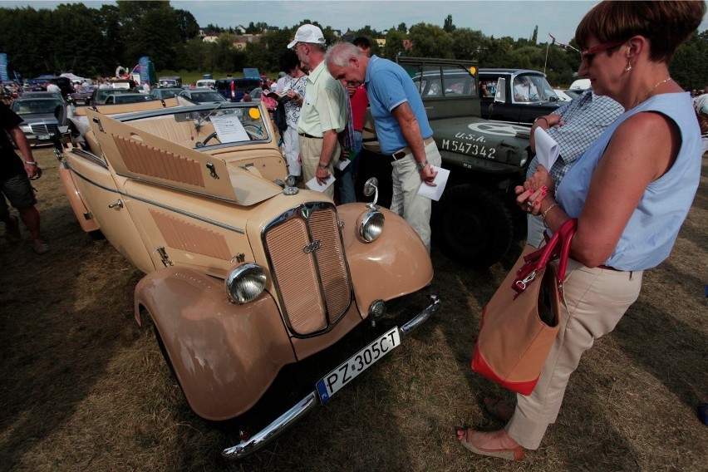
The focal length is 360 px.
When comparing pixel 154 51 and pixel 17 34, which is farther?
pixel 154 51

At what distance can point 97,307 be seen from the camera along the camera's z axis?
3.25m

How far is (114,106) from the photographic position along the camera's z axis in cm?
434

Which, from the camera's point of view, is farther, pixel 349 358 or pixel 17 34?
pixel 17 34

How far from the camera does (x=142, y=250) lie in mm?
2744

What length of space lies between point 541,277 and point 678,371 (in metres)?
2.16

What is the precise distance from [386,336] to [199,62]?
259ft

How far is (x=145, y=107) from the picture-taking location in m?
4.30

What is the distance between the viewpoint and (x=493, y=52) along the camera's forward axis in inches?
2068

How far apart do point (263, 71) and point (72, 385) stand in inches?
2589

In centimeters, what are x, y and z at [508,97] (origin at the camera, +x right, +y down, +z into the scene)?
(287, -256, 666)

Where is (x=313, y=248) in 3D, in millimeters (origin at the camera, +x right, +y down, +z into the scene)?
(-220, 70, 1958)

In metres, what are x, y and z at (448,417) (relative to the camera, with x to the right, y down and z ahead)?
(0.57, 1.09, 2.15)

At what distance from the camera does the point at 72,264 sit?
13.1 feet

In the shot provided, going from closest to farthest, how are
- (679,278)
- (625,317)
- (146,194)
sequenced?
1. (146,194)
2. (625,317)
3. (679,278)

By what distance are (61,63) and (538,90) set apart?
223 ft

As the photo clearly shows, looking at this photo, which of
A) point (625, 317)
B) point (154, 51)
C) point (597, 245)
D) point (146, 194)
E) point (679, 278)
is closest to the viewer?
point (597, 245)

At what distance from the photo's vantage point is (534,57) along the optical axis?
50125 mm

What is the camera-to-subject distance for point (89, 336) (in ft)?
9.46

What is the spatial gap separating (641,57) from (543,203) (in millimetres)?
509

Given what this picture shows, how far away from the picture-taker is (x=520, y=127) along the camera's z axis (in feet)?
13.9

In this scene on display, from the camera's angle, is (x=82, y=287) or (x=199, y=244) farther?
(x=82, y=287)

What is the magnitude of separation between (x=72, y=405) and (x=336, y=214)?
2075 millimetres
